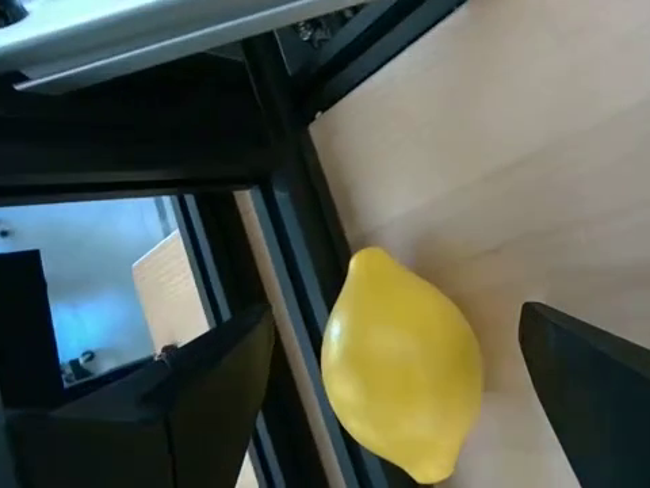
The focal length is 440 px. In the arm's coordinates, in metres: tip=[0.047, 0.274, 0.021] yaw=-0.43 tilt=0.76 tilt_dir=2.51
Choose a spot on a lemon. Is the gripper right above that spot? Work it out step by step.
Lemon: at (401, 365)
Where the gripper would land: (428, 305)
Gap right in the picture ≈ -0.002 m
Gap up in the picture ≈ -0.015 m
Picture right, in the arm's axes = (cos(yaw), sin(yaw)) = (cos(-0.43), sin(-0.43)) = (0.909, -0.417)
Picture up, in the arm's axes = (-sin(yaw), cos(yaw)) = (0.417, 0.909)
Move = gap right × picture right + gap up × picture up = -0.002 × (0.909, -0.417) + (-0.015) × (0.417, 0.909) = (-0.008, -0.013) m
New position = tip + move = (0.047, 0.274) + (-0.008, -0.013) = (0.039, 0.261) m
Distance to move = √((-0.008)² + (-0.013)²) = 0.015 m
Lined up (within 0.02 m)? 0.015 < 0.02, so yes
